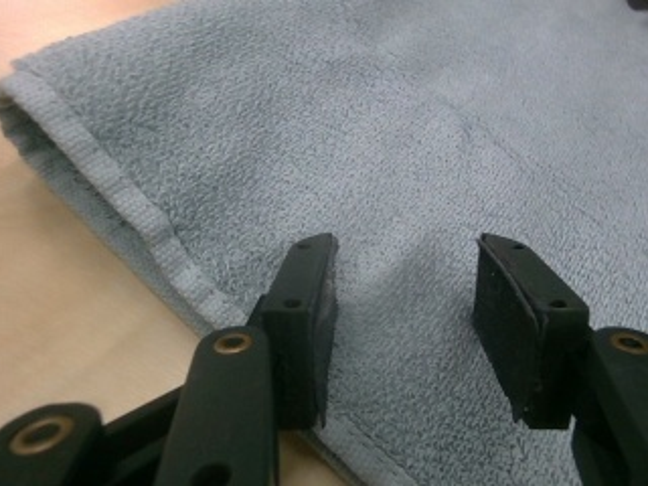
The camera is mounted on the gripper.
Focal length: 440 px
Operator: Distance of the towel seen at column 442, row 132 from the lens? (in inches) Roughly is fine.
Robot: 6
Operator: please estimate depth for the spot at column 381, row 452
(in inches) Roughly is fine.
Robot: 3
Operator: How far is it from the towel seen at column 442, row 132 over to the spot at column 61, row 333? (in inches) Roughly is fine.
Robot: 5
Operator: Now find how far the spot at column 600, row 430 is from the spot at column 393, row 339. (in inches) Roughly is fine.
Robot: 2
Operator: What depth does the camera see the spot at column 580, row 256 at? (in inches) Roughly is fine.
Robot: 5
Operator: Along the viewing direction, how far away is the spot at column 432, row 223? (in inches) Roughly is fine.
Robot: 5
